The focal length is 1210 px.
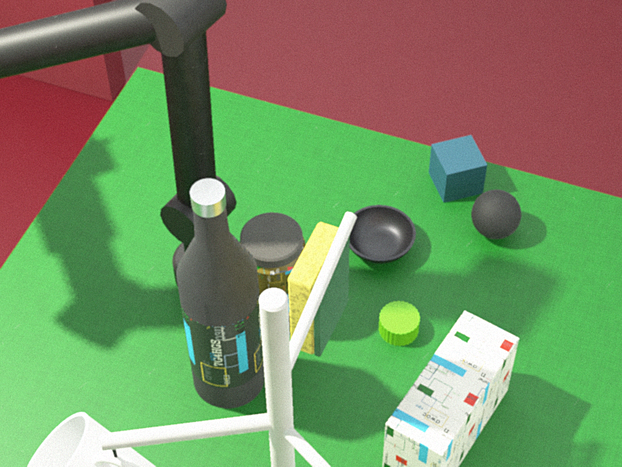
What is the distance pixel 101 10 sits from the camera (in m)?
1.048

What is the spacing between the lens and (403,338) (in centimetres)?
129.1

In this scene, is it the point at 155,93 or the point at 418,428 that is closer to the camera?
the point at 418,428

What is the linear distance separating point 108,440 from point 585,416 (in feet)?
1.687

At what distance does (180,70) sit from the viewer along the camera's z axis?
108.2 centimetres

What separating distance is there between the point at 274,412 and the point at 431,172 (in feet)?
1.758

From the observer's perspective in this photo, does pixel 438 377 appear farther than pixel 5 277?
No

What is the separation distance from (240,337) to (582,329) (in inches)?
15.47

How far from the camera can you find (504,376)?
3.974 feet

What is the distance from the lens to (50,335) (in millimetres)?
1315

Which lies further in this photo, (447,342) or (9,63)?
(447,342)

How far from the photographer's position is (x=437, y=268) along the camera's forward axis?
1.367 metres

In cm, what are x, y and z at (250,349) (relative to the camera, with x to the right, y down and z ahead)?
(-5.9, 11.5, 119.2)

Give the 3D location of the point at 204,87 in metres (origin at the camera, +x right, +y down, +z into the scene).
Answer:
(-0.098, -0.134, 1.110)

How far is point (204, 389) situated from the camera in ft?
4.068

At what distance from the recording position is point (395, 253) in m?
1.375

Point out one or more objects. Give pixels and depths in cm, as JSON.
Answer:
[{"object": "bowl", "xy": [382, 234], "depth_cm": 139.3}, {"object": "sponge", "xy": [307, 282], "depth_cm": 101.6}]

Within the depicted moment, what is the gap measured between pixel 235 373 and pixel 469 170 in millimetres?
384
